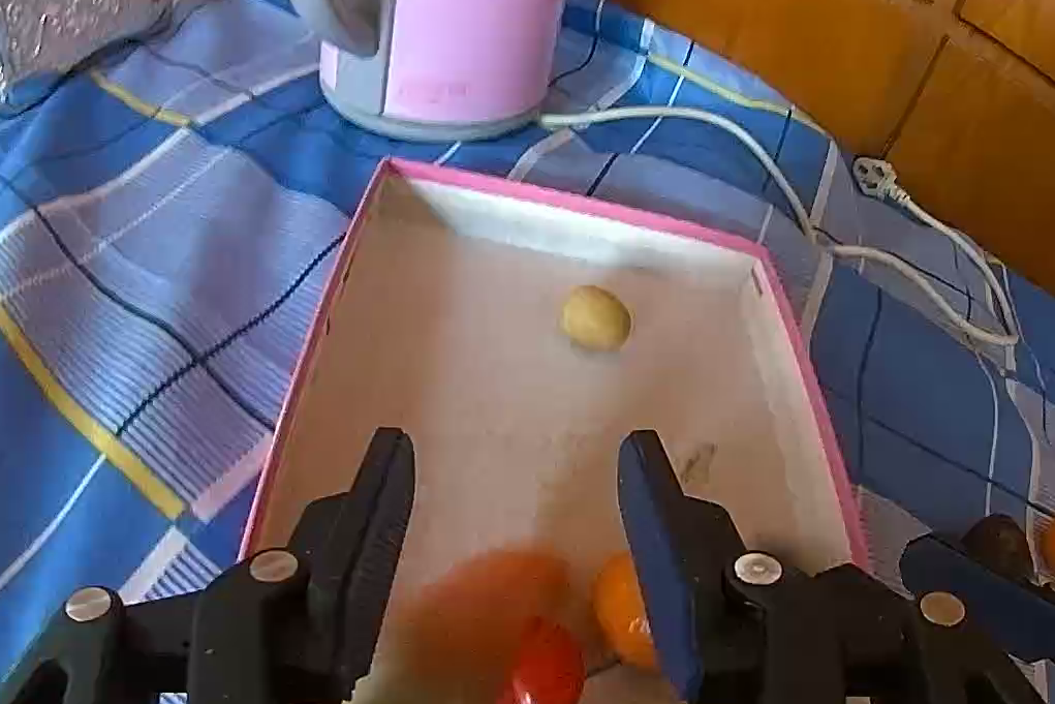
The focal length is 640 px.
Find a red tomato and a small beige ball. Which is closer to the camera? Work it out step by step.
Red tomato: pixel (547, 679), depth ≈ 13.7 cm
Small beige ball: pixel (592, 315), depth ≈ 24.5 cm
Depths: 13.7 < 24.5
Closer to the camera: red tomato
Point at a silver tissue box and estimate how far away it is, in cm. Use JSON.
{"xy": [30, 7], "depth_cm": 28.0}
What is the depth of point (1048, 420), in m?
0.301
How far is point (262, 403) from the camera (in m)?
0.205
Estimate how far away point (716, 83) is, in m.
0.467
